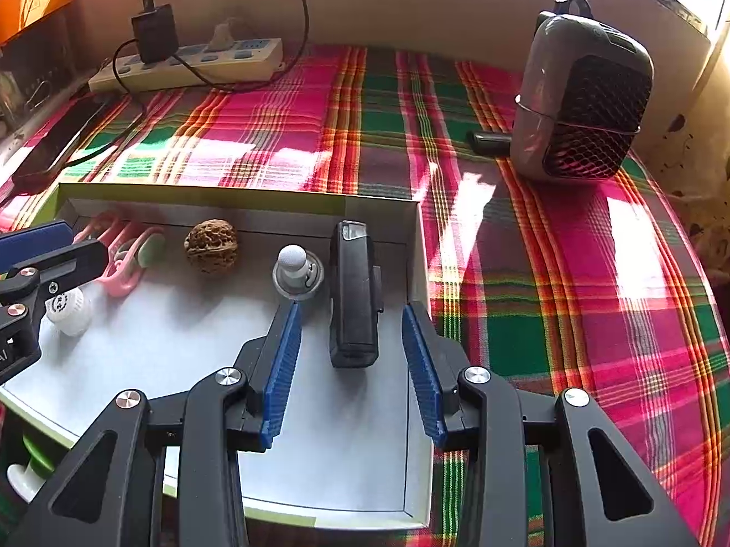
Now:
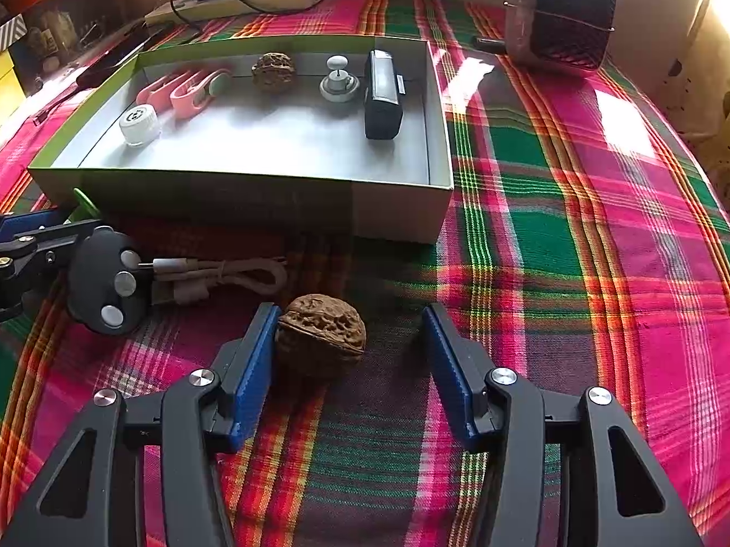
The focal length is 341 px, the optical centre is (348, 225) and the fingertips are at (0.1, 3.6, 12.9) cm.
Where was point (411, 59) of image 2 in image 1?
[394, 222]
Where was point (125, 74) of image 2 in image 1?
[49, 207]
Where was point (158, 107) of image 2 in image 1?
[88, 273]
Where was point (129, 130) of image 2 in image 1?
[56, 320]
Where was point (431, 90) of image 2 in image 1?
[417, 283]
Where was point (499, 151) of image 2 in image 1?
[495, 360]
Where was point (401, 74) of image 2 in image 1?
[379, 256]
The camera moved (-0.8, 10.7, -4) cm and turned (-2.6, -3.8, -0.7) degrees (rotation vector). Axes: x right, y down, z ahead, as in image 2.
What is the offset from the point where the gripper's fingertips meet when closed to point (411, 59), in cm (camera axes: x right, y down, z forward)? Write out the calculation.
Match in image 1: (394, 222)
Lens distortion: too large to triangulate
Estimated depth ≈ 21.5 cm
Right of the camera ≈ 4.4 cm
Down from the camera ≈ -11.6 cm
Offset = (right, down, depth) − fingertips = (4.4, -11.6, 21.5) − (0.1, 3.6, 12.9) = (4.3, -15.2, 8.6) cm
Between the fingers? no
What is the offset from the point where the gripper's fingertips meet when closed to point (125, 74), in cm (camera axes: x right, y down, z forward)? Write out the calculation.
Match in image 1: (49, 207)
Lens distortion: too large to triangulate
Estimated depth ≈ 21.4 cm
Right of the camera ≈ -18.2 cm
Down from the camera ≈ -12.4 cm
Offset = (right, down, depth) − fingertips = (-18.2, -12.4, 21.4) − (0.1, 3.6, 12.9) = (-18.3, -16.0, 8.5) cm
Between the fingers? no
